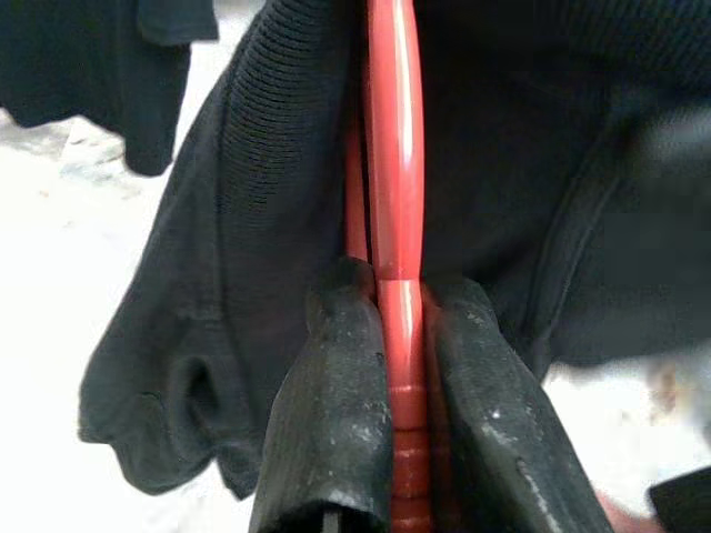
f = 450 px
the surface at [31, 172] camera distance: 0.883 metres.
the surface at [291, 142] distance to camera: 0.099 metres.
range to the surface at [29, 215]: 0.838 metres.
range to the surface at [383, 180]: 0.072 metres.
